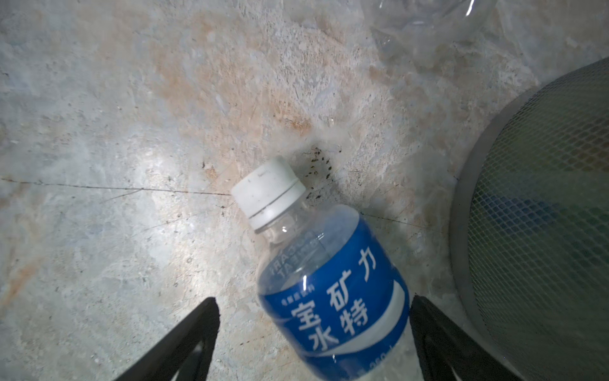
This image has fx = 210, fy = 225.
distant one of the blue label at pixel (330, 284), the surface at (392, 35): surface at (392, 35)
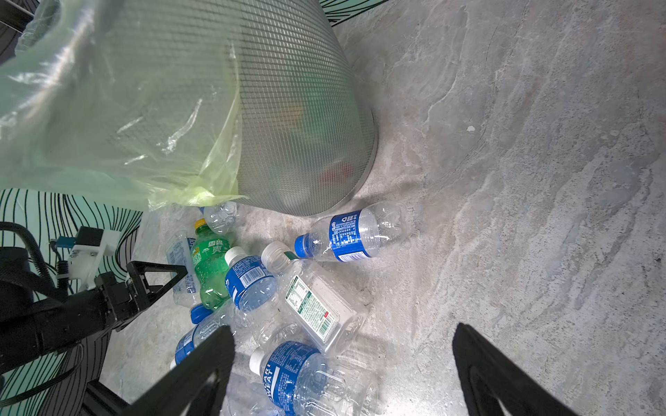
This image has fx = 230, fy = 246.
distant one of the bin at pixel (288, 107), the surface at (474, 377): bin at pixel (288, 107)
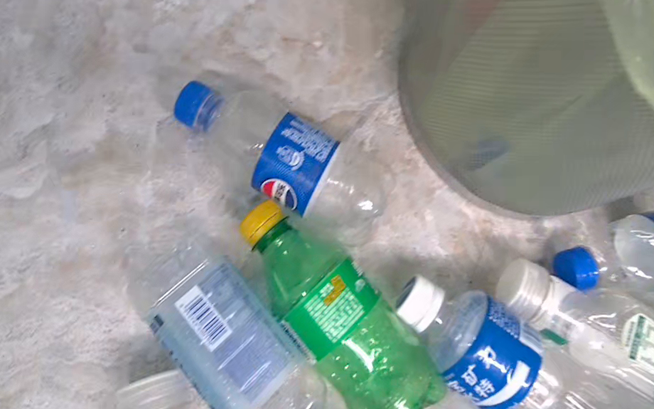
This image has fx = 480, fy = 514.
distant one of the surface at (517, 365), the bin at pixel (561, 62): surface at (517, 365)
